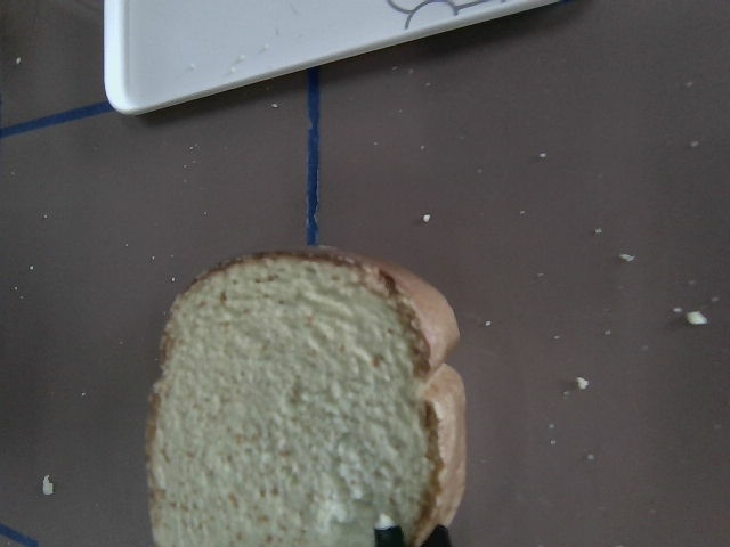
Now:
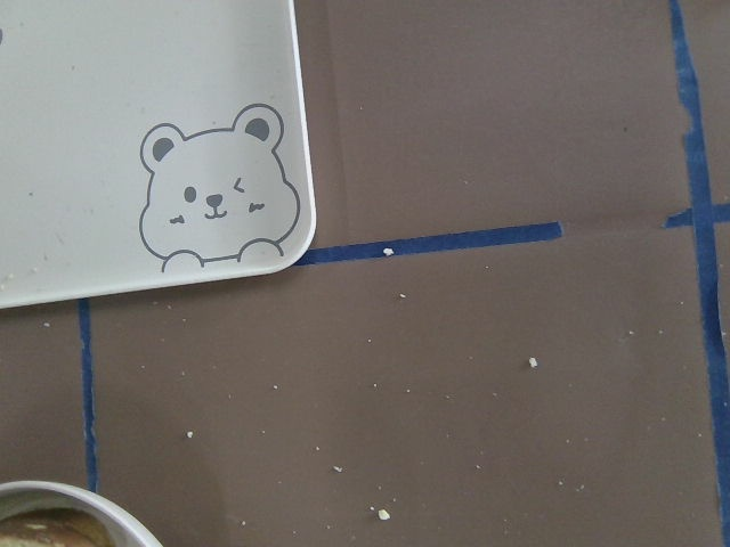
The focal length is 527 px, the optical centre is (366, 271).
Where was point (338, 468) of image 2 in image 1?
[627, 257]
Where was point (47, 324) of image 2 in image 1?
[275, 105]
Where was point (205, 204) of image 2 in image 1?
out of view
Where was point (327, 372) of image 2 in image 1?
[622, 129]
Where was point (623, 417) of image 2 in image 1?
out of view
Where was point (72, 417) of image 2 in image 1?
[295, 205]
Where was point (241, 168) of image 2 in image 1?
out of view
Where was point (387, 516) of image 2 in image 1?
[701, 321]
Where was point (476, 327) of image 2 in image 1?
out of view
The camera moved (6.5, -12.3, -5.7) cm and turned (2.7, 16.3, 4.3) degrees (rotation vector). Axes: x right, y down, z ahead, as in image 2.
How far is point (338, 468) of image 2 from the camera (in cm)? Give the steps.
Same point in image 1: (627, 257)
Lens distortion: small
Corrected for the turn = (627, 257) rotated by (-2.7, -16.3, -4.3) degrees = (459, 270)
Shift in y = 270 − 468 = -198 px
Pixels from centre = 270 − 271 = -1 px
Depth = (focal length × move down − pixels from centre × move ahead) / shift = (527 × (-12.3) − (-1) × (-5.7)) / (-198) = (-6482.1 − 5.7) / (-198) = -6487.8 / (-198) = 32.8 cm
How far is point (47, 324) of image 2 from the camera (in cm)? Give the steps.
Same point in image 1: (275, 105)
Lens distortion: small
Corrected for the turn = (275, 105) rotated by (-2.7, -16.3, -4.3) degrees = (98, 131)
Shift in y = 131 − 324 = -193 px
Pixels from centre = 131 − 271 = -140 px
Depth = (focal length × move down − pixels from centre × move ahead) / shift = (527 × (-12.3) − (-140) × (-5.7)) / (-193) = (-6482.1 − 798) / (-193) = -7280.1 / (-193) = 37.7 cm
